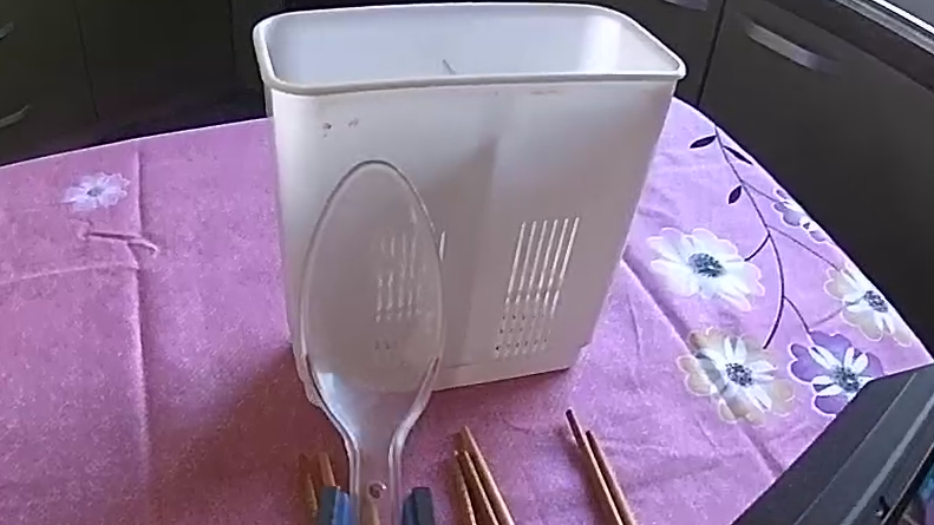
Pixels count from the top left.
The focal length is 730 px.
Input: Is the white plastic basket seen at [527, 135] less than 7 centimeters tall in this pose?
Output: no
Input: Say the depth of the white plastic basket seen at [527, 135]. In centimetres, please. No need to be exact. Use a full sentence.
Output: Relative to the camera, the white plastic basket seen at [527, 135] sits at a depth of 23 centimeters.
